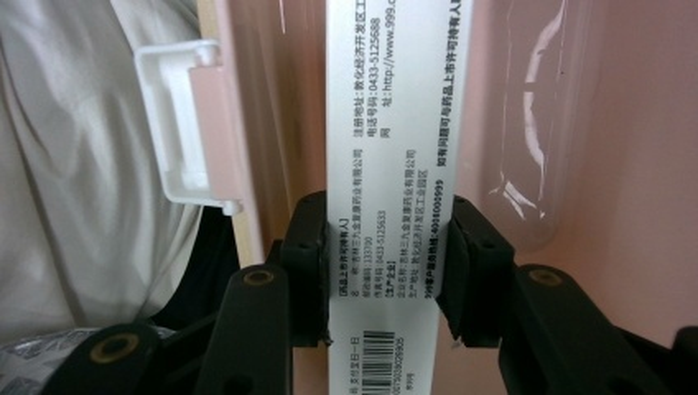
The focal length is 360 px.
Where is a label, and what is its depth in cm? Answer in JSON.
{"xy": [395, 40], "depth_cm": 6.4}
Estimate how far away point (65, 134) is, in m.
0.196
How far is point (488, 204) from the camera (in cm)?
21.9
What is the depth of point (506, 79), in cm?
19.6
